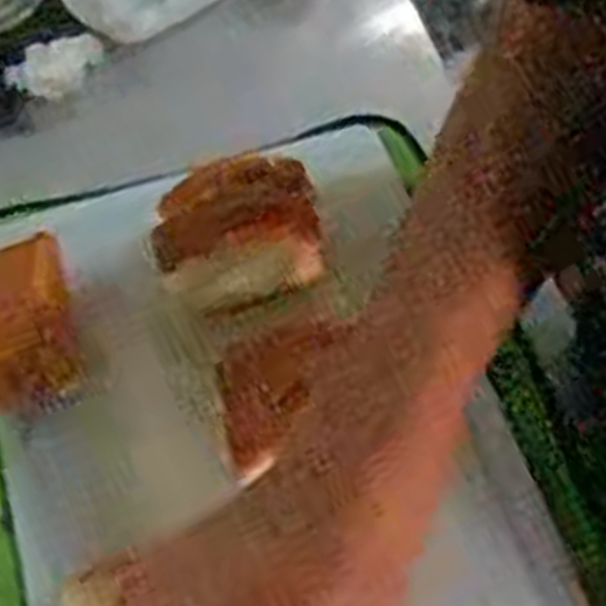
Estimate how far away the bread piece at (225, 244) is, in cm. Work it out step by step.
Opposite edges: (148, 237), (324, 237)
True span ≈ 9.2 cm
Span in pixels = 324 - 148 = 176 px
Focal length ≈ 1230 px
Distance from the camera = focal length * true span / span in pixels = 1230 * 9.2 / 176 = 64.3 cm
